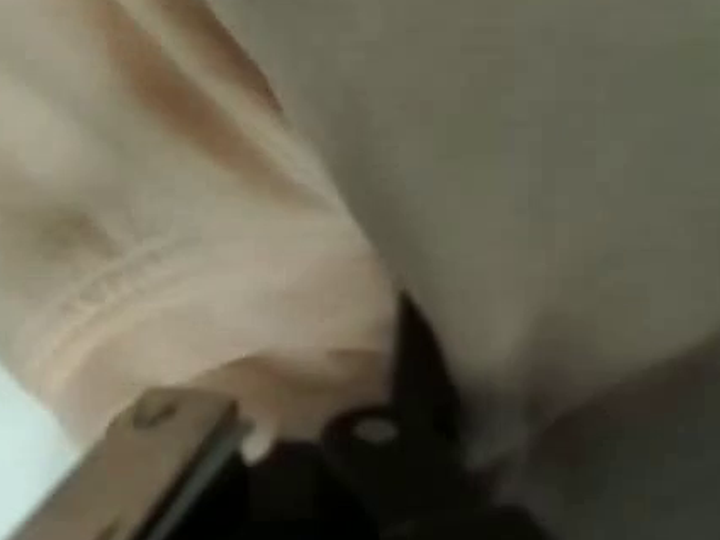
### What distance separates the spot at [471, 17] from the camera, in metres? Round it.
0.15 m

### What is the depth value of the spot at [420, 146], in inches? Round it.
6 in

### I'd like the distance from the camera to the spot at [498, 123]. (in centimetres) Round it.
14 cm

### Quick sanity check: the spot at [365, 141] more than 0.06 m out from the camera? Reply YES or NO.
YES

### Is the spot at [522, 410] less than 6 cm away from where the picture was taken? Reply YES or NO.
NO

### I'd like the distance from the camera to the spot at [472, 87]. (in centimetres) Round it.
15 cm

